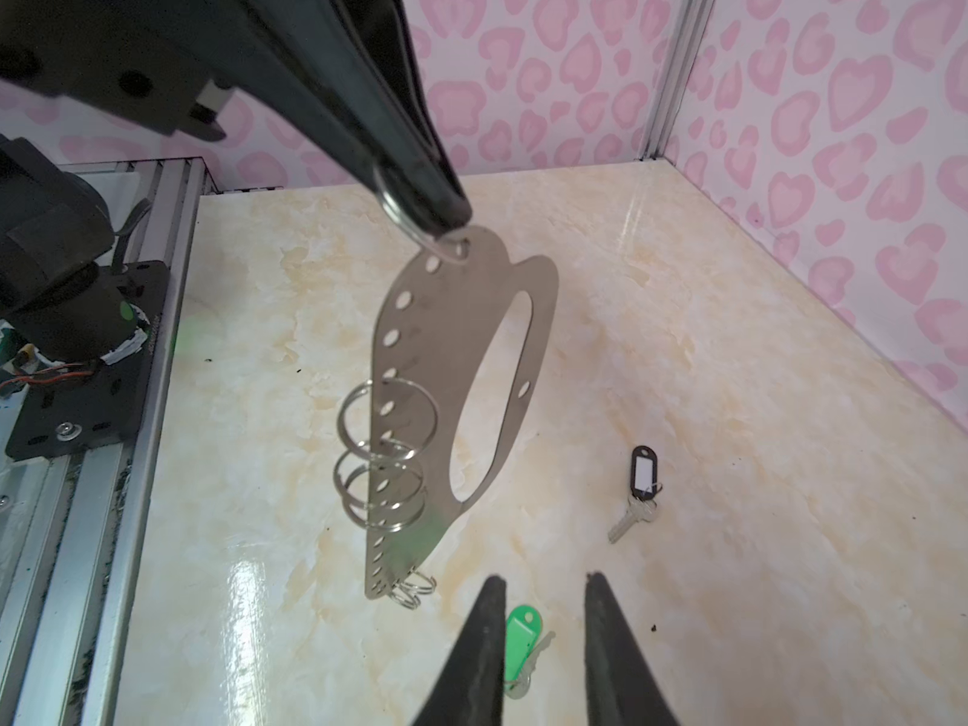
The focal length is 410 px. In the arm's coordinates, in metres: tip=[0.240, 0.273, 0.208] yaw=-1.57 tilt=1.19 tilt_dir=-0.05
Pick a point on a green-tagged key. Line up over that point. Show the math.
Green-tagged key: pixel (525, 624)
Going straight down, the gripper lands at: (503, 688)
Gap right in the picture: about 0.012 m
Gap up in the picture: about 0.032 m
Picture right, in the arm's axes = (cos(yaw), sin(yaw)) = (cos(-1.57), sin(-1.57)) = (0.001, -1.000)
Picture up, in the arm's axes = (-sin(yaw), cos(yaw)) = (1.000, 0.001)
Move = gap right * picture right + gap up * picture up = 0.012 * (0.001, -1.000) + 0.032 * (1.000, 0.001) = (0.032, -0.012) m
Target = tip + move = (0.240, 0.273) + (0.032, -0.012) = (0.272, 0.261) m
Length of the move = sqrt(0.032^2 + (-0.012)^2) = 0.034 m
Lined up before moving (within 0.02 m)? 0.034 >= 0.02, so no
